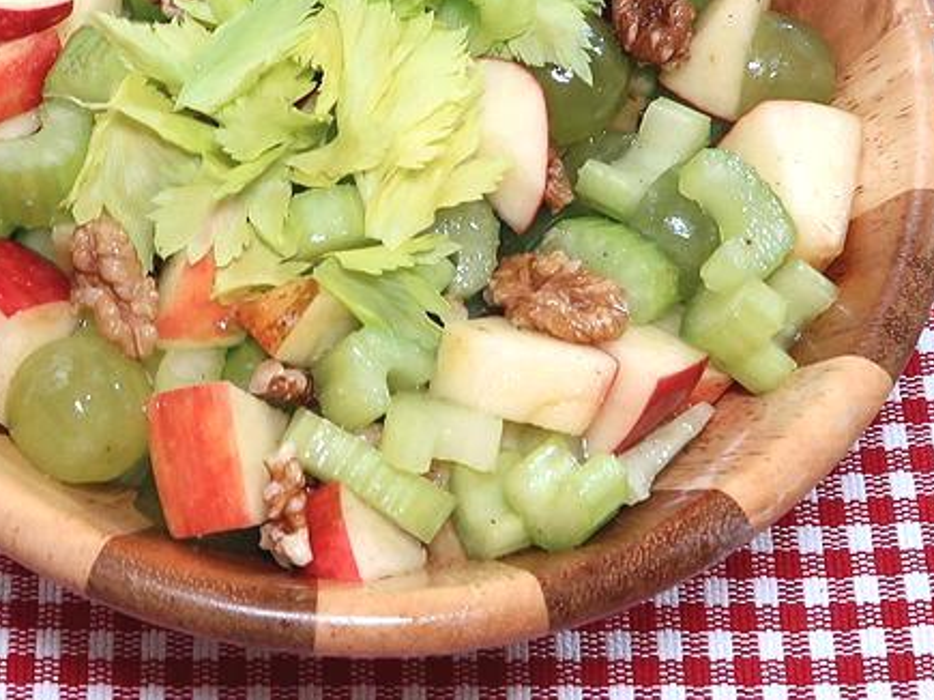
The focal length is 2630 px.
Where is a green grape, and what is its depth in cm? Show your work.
Pixel: (80, 409)
Edges: (48, 344), (112, 477)
Size in the image = √((112 - 48)² + (477 - 344)²) = 148 px
True size ≈ 2.8 cm
Depth = focal length · true size / size in the image = 2630 · 2.8 / 148 = 49.8 cm
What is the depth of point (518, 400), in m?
0.504
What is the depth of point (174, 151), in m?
0.529
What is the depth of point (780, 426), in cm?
49.9
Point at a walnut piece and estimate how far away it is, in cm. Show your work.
Pixel: (114, 286)
Edges: (89, 224), (142, 357)
Size in the image = √((142 - 89)² + (357 - 224)²) = 143 px
True size ≈ 2.8 cm
Depth = focal length · true size / size in the image = 2630 · 2.8 / 143 = 51.5 cm
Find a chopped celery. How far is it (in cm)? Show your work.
Pixel: (368, 475)
Edges: (290, 426), (443, 522)
Size in the image = √((443 - 290)² + (522 - 426)²) = 181 px
True size ≈ 3.4 cm
Depth = focal length · true size / size in the image = 2630 · 3.4 / 181 = 49.4 cm
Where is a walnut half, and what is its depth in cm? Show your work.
Pixel: (559, 297)
Edges: (492, 275), (628, 321)
Size in the image = √((628 - 492)² + (321 - 275)²) = 144 px
True size ≈ 2.8 cm
Depth = focal length · true size / size in the image = 2630 · 2.8 / 144 = 51.1 cm
